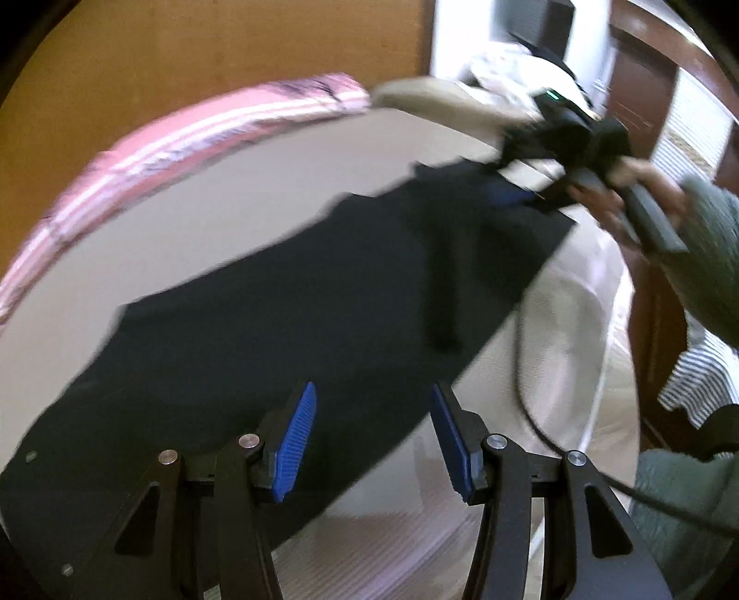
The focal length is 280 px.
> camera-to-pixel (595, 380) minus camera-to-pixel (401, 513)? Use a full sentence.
Taking pixel (401, 513) as the reference, pixel (595, 380) is farther away by 0.056 meters.
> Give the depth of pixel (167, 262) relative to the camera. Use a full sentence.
Pixel (167, 262) lies at roughly 0.246 meters from the camera.
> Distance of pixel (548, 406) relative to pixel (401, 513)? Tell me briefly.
Straight-line distance, pixel (401, 513) to pixel (548, 406): 0.131 meters.
